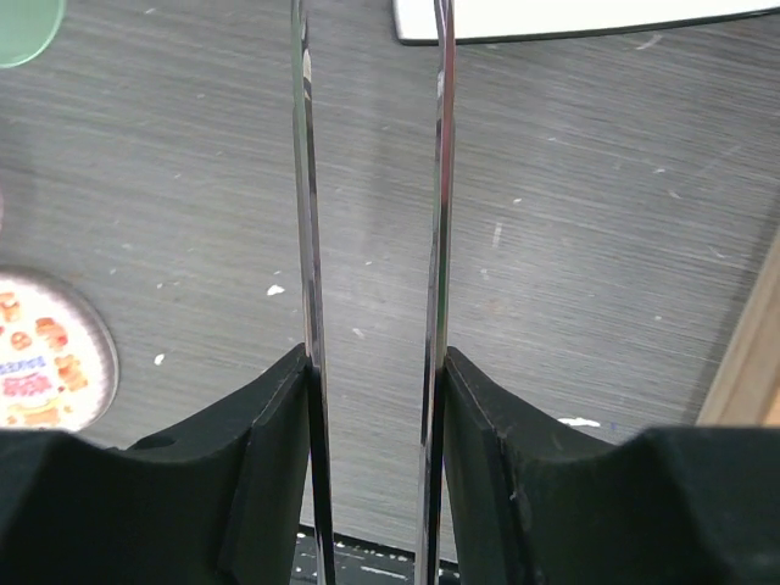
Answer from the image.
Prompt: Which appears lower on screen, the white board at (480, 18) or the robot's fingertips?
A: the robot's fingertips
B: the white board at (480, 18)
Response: A

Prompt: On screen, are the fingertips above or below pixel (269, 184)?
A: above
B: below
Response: B

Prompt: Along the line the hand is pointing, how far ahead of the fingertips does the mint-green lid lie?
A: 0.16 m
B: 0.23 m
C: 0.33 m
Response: B

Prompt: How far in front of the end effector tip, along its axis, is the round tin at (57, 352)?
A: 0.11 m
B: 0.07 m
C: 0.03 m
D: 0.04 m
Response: A

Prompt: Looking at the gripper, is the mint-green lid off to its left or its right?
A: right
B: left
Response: B

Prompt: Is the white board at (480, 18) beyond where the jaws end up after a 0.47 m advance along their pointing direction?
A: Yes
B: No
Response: B

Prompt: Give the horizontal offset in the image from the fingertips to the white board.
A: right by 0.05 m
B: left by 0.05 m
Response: A

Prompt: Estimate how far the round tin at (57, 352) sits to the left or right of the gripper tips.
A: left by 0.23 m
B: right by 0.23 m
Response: A

